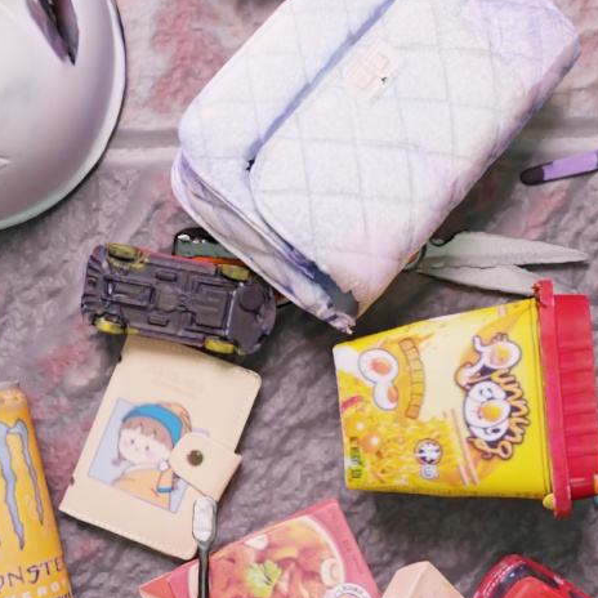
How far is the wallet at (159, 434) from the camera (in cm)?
67.1
